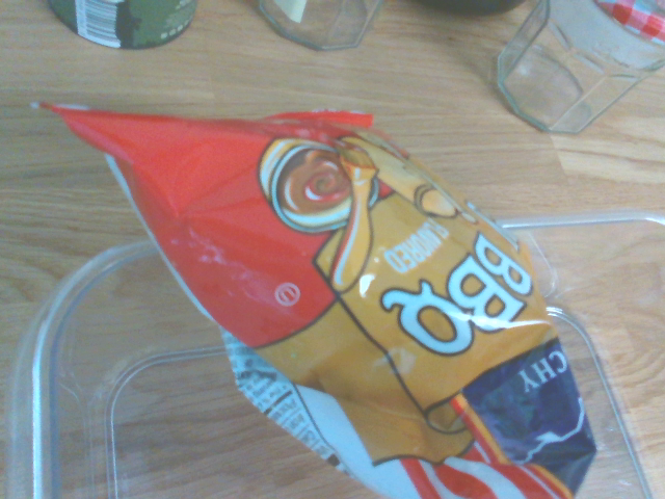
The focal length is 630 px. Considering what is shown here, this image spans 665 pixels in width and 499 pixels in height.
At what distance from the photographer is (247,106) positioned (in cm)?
32.4

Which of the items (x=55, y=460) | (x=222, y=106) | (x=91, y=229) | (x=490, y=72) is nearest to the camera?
(x=55, y=460)

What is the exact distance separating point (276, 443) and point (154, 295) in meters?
0.079

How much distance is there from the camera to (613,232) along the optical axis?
0.365 meters

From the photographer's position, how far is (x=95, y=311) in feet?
0.828

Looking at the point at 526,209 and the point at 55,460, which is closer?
the point at 55,460

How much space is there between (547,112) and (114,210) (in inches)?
9.64

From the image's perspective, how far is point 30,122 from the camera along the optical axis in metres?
0.280

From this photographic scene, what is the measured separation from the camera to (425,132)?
1.158 ft

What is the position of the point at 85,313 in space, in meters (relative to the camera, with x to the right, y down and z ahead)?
(-0.098, 0.028, 0.251)

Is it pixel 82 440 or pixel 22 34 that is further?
pixel 22 34

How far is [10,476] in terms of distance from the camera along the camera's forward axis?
0.219 m

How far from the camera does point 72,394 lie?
23.6 cm

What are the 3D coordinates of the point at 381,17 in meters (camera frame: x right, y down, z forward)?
(0.029, -0.136, 0.381)

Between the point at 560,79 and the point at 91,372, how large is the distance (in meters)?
0.273

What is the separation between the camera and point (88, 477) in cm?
22.6

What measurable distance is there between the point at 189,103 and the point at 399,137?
0.112 metres

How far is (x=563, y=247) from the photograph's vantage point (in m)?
0.348

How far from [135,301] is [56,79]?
116 mm

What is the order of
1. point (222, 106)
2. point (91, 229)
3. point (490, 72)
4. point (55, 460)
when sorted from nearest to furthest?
1. point (55, 460)
2. point (91, 229)
3. point (222, 106)
4. point (490, 72)

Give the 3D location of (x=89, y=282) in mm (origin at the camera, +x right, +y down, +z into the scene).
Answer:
(-99, 16, 257)

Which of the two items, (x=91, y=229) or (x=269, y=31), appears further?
(x=269, y=31)

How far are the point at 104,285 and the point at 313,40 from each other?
17.8 centimetres
